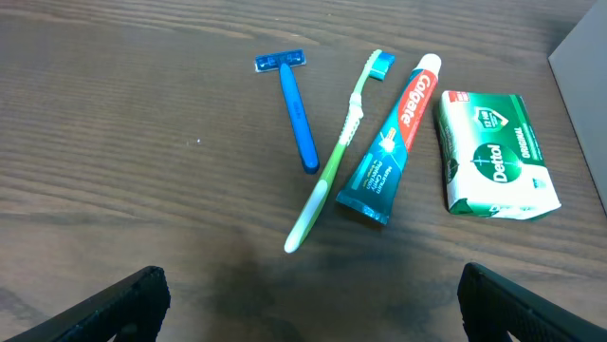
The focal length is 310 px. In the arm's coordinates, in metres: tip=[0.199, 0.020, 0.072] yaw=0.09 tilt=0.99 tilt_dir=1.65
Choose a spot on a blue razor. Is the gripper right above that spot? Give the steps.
Blue razor: at (279, 61)
Going straight down, the gripper lands at: (301, 312)
Error right in the picture ≈ -0.020 m
Error up in the picture ≈ 0.188 m
Picture right, in the arm's axes = (cos(yaw), sin(yaw)) = (cos(0.09), sin(0.09)) = (0.996, 0.090)
Picture up, in the arm's axes = (-sin(yaw), cos(yaw)) = (-0.090, 0.996)
Move = error right × picture right + error up × picture up = -0.020 × (0.996, 0.090) + 0.188 × (-0.090, 0.996) = (-0.037, 0.185) m
Target = tip + move = (0.199, 0.020) + (-0.037, 0.185) = (0.162, 0.205) m
Length of the move = √((-0.037)² + 0.185²) = 0.189 m
Lined up (within 0.02 m)? 0.189 ≥ 0.02, so no
